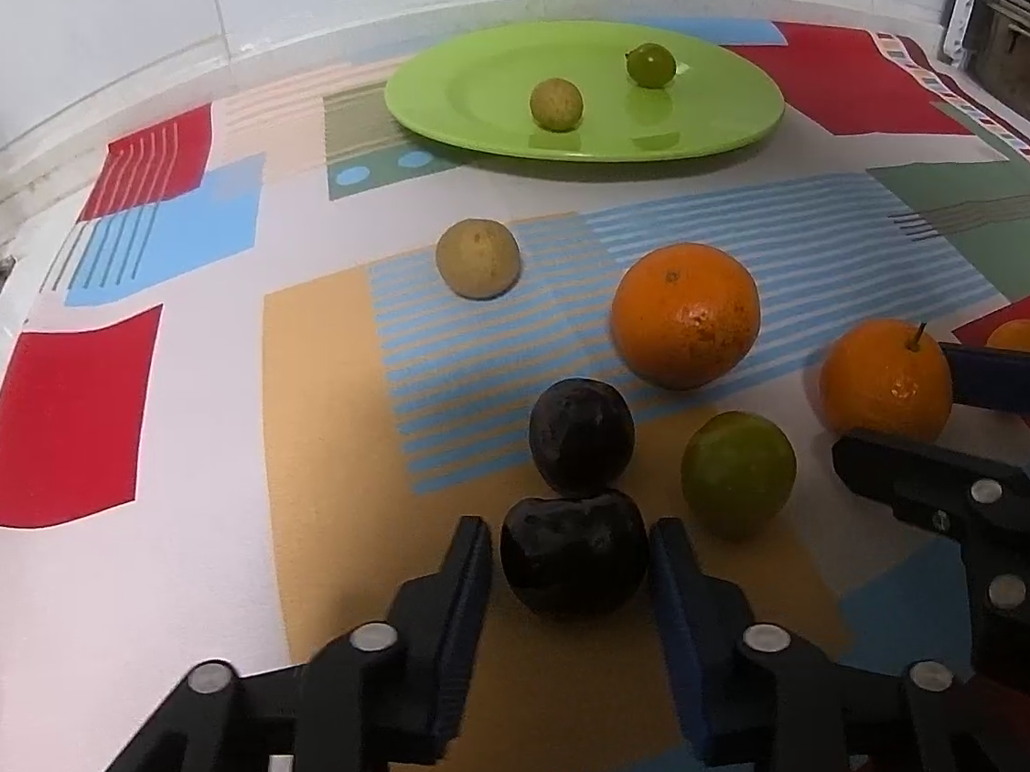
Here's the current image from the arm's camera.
### Could you tell me the width of the orange located at 684,308 (mm)? Number only.
40

### Work out how far the orange located at 684,308 is from the camera's viewpoint. Measure in mm. Number only.
139

### Depth of the dark round fruit located at 583,432 from the viewer (mm)? Number only.
128

### what is distance of the green plate to the camera
Measure in mm. Number only.
279

